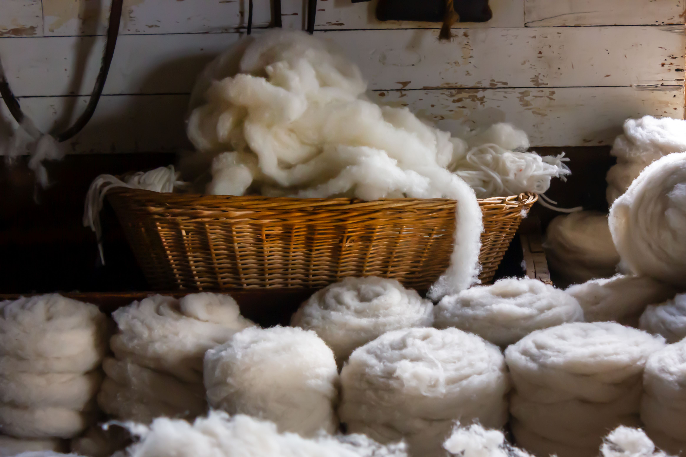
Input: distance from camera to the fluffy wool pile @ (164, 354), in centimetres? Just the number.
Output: 90.5
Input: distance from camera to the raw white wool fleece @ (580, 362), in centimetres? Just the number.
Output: 80.0
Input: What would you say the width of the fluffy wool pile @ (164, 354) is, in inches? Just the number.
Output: 9.6
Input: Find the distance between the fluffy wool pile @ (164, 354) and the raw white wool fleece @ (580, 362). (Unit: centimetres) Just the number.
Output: 58.6
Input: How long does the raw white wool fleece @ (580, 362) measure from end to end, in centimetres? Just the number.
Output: 20.6
